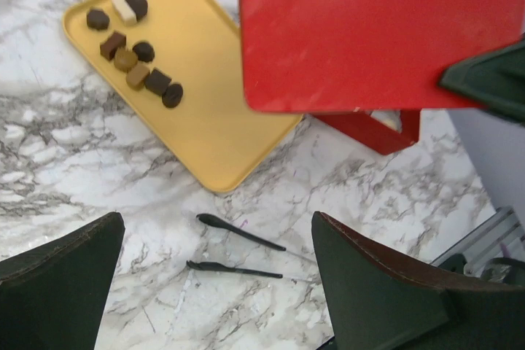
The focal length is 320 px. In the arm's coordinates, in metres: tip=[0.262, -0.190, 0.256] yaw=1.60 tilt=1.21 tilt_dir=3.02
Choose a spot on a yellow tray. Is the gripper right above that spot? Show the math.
Yellow tray: at (221, 136)
Going straight down, the gripper lands at: (142, 254)
Error right in the image ≈ 0.093 m
Error up in the image ≈ 0.162 m
Image right, in the arm's axes = (cos(yaw), sin(yaw)) = (cos(1.60), sin(1.60)) = (-0.029, 1.000)
Image up, in the arm's axes = (-sin(yaw), cos(yaw)) = (-1.000, -0.029)
Move = error right × image right + error up × image up = 0.093 × (-0.029, 1.000) + 0.162 × (-1.000, -0.029) = (-0.165, 0.088) m
New position = tip + move = (0.262, -0.190) + (-0.165, 0.088) = (0.097, -0.102) m
Length of the move = √((-0.165)² + 0.088²) = 0.187 m
Lined up (within 0.02 m)? 0.187 ≥ 0.02, so no
